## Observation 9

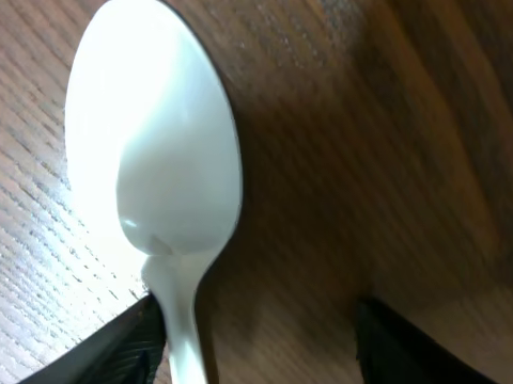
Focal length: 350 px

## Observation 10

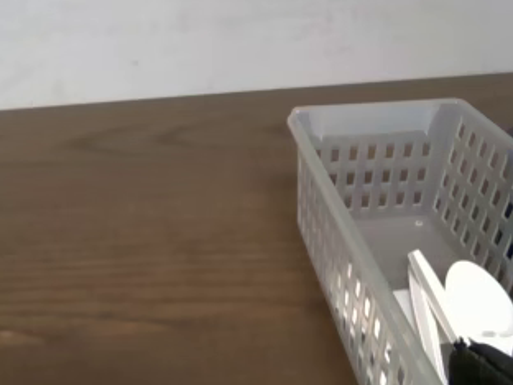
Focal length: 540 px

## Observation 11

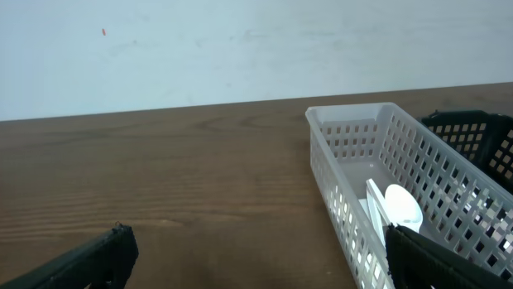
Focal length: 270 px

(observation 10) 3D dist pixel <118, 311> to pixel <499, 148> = 0.25m
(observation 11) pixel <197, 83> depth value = 0.57m
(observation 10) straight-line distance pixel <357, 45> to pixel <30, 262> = 0.43m
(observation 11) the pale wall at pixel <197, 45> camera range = 0.53m
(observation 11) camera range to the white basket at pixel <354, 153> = 0.40m
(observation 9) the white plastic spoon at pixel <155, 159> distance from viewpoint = 0.08m
